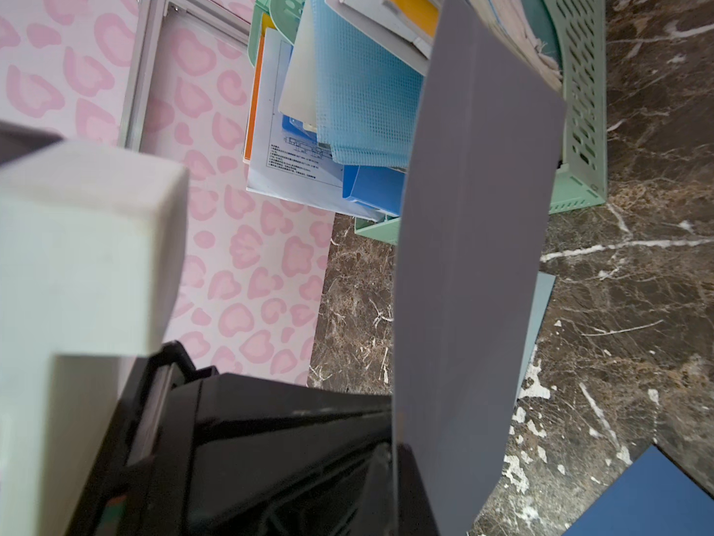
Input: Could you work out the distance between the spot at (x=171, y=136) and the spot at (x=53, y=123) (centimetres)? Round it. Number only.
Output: 16
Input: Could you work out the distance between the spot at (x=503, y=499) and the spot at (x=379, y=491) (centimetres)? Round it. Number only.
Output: 38
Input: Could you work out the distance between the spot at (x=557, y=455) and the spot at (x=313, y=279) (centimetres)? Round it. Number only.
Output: 62
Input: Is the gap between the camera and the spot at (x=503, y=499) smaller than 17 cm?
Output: nope
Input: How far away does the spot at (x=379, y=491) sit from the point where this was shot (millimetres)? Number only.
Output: 74
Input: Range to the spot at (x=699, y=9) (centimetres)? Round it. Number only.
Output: 27
